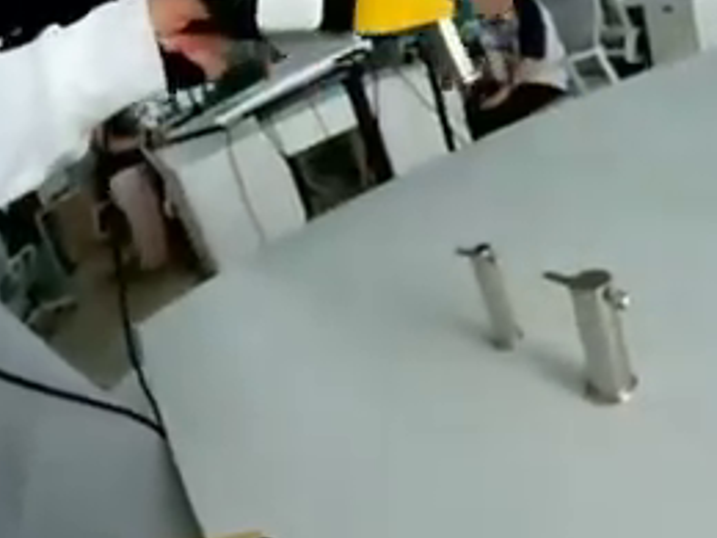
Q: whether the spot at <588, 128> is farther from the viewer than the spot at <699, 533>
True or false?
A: true
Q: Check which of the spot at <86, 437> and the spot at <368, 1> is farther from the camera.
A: The spot at <86, 437> is the farther one.
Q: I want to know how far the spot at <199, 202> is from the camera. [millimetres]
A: It's 2203 mm away.
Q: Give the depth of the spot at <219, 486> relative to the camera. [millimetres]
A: It's roughly 322 mm from the lens.
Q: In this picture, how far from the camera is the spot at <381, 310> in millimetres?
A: It's about 438 mm away.
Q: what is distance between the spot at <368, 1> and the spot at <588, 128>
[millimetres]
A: The distance is about 526 mm.
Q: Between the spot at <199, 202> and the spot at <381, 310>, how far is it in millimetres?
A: Around 1901 mm.
